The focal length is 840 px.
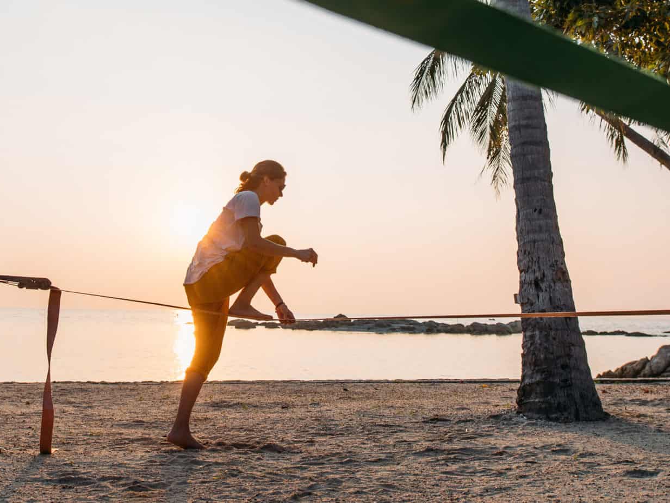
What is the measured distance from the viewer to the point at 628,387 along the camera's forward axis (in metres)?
8.43

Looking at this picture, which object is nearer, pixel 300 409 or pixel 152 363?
pixel 300 409

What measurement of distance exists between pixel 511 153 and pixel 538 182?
1.25 feet

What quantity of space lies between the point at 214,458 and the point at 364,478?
840 mm

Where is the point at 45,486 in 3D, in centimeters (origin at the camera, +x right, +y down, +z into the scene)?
(-123, 100, 350)

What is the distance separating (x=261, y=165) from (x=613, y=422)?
3118mm

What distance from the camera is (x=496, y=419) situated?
587 cm

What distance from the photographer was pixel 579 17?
9481 millimetres

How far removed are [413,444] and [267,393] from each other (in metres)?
2.98

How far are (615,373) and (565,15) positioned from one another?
6.77 metres

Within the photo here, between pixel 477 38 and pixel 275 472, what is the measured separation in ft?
12.5

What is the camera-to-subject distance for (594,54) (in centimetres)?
24

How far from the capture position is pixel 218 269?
4390 millimetres

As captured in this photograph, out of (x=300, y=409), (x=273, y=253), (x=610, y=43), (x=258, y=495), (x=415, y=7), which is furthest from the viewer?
(x=610, y=43)

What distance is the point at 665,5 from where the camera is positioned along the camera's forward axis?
9.08m

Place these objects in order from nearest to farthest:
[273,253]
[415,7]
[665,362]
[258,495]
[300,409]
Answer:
1. [415,7]
2. [258,495]
3. [273,253]
4. [300,409]
5. [665,362]

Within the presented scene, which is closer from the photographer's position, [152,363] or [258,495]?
[258,495]

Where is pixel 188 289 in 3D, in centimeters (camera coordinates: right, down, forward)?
(-79, 21, 445)

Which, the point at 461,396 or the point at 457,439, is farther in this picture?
the point at 461,396

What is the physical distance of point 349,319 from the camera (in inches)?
138

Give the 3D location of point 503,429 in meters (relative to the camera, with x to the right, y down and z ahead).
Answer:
(1.08, 1.14, 5.44)

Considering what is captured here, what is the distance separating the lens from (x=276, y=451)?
4.45 metres

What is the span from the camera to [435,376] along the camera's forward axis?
13045 mm
